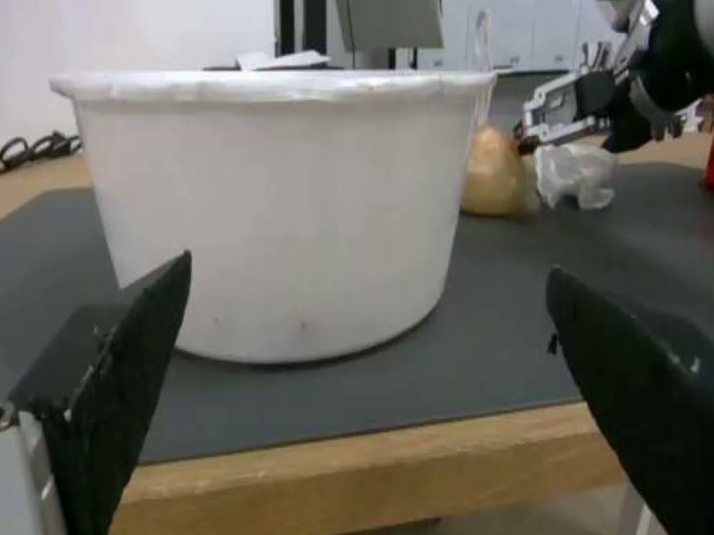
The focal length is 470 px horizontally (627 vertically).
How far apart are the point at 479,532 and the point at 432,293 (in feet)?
3.66

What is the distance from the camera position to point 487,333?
0.24 m

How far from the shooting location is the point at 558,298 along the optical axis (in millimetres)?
125

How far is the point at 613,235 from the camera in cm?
37.7

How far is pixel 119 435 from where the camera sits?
0.09 meters

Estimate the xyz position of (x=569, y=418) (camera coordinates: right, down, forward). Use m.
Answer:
(0.087, 0.046, 0.192)

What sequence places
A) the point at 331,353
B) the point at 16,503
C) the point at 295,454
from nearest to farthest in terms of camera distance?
1. the point at 16,503
2. the point at 295,454
3. the point at 331,353

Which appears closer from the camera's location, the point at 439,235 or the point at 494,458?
the point at 494,458

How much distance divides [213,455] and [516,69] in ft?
10.34

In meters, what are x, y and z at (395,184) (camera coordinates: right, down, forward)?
(0.015, -0.025, 0.188)

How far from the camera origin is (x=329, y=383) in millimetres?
203

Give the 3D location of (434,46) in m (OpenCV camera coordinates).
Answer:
(0.292, -0.629, 1.781)

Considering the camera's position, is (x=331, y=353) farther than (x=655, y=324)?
Yes

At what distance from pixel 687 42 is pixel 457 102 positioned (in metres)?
0.21

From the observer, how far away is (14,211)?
0.39 meters

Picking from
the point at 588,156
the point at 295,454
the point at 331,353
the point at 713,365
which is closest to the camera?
the point at 713,365

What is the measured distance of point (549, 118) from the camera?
0.40 meters

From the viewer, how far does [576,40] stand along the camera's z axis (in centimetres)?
306.5

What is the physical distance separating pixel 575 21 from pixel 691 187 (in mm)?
2941

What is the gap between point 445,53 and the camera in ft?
9.24

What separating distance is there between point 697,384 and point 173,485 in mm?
149

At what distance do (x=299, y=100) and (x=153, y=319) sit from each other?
7.7 cm

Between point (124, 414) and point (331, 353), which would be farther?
point (331, 353)
